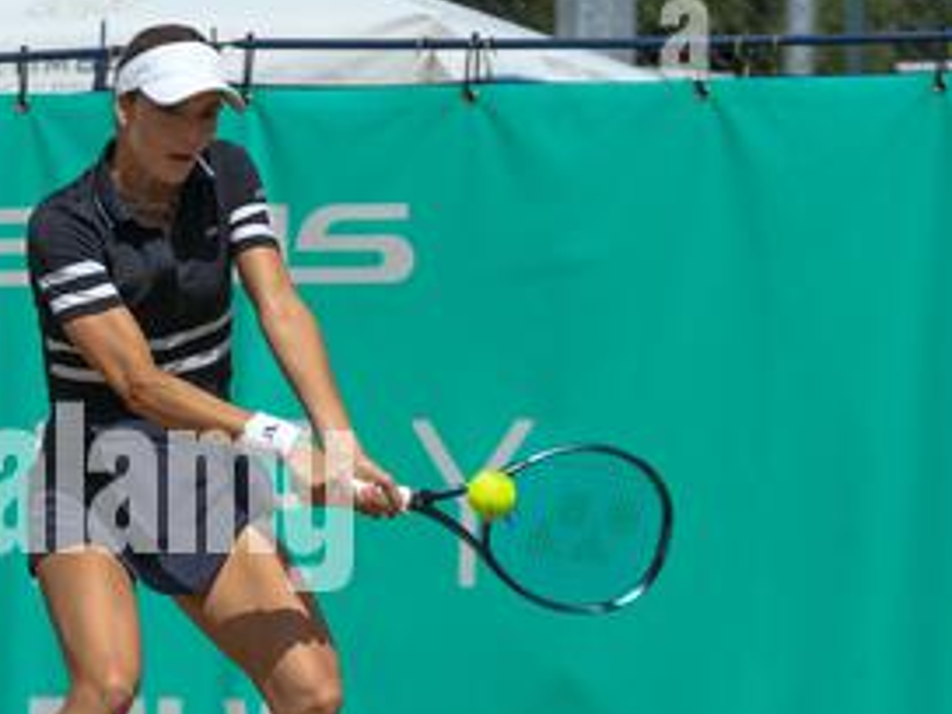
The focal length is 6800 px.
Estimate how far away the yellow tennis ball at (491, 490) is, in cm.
1285.8
